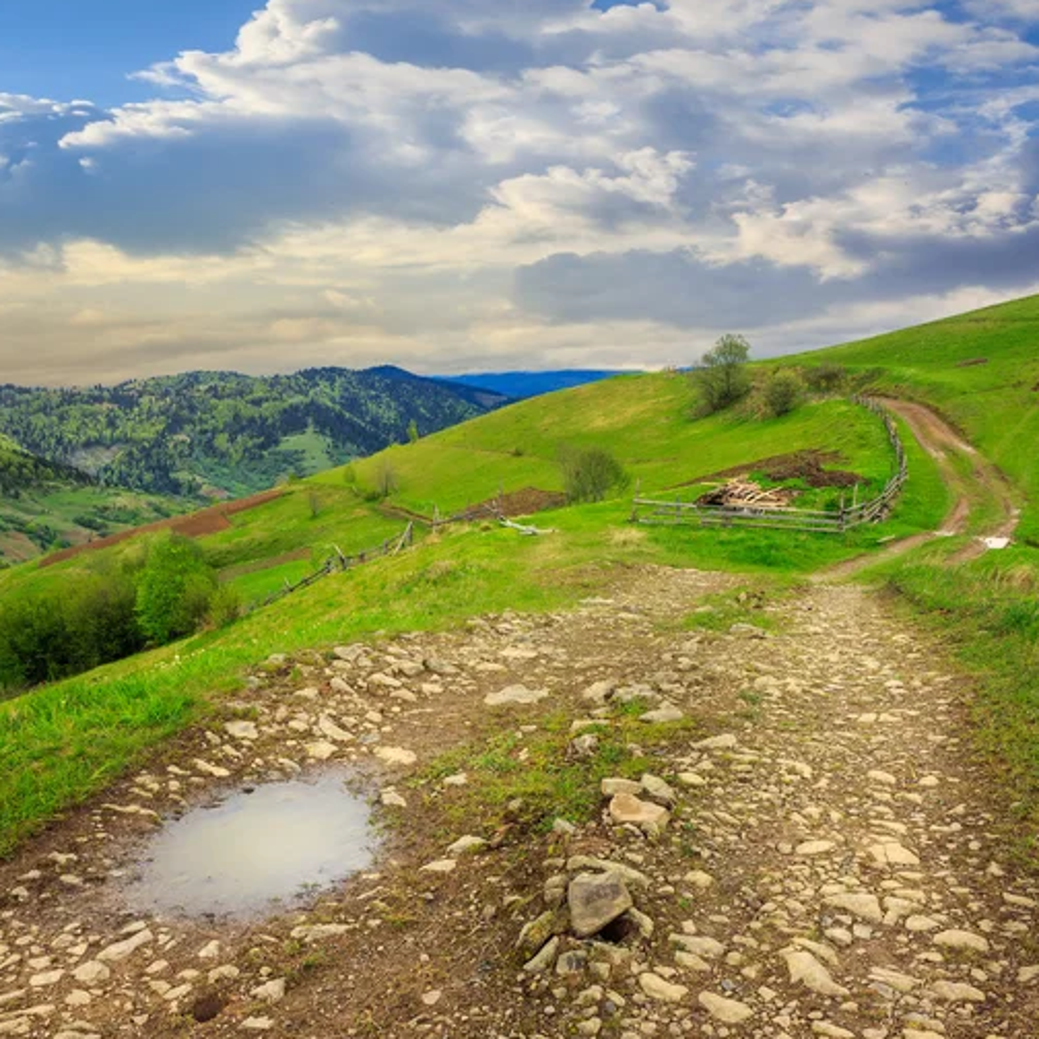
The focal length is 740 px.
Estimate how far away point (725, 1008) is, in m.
5.277
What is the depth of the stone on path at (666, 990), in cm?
545.7
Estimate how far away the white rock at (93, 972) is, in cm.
588.3
